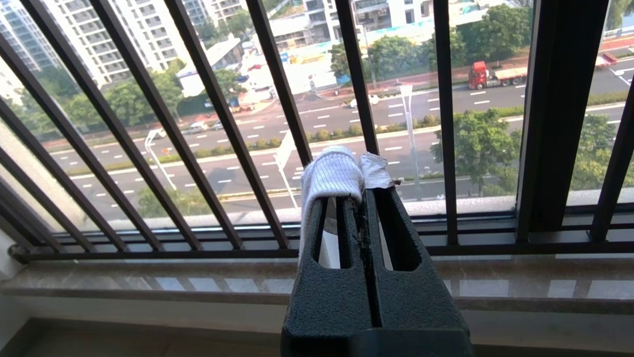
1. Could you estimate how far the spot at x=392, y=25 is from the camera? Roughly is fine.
533 mm
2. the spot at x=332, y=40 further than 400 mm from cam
yes
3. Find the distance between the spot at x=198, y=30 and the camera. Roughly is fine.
600 mm
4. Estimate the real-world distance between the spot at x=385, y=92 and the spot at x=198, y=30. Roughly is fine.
343 mm
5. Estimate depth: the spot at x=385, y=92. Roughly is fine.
604 mm
